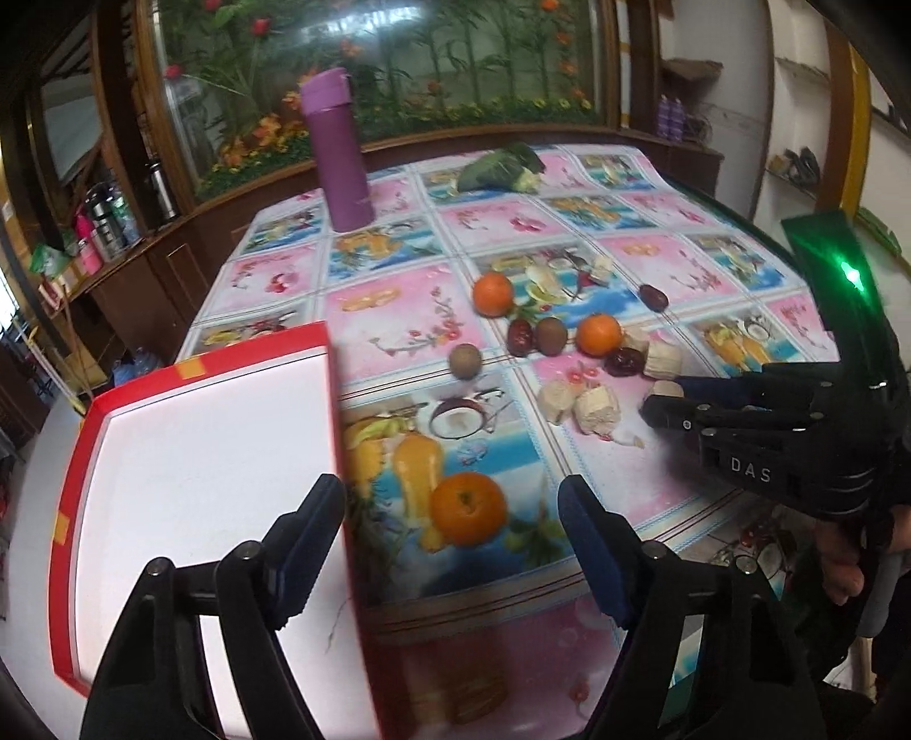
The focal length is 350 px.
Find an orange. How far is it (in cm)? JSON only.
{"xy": [467, 508], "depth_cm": 14.3}
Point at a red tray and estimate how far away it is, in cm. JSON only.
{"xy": [196, 364], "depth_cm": 22.6}
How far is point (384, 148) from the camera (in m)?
1.041
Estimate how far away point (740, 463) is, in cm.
9.7
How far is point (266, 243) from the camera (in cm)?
43.7
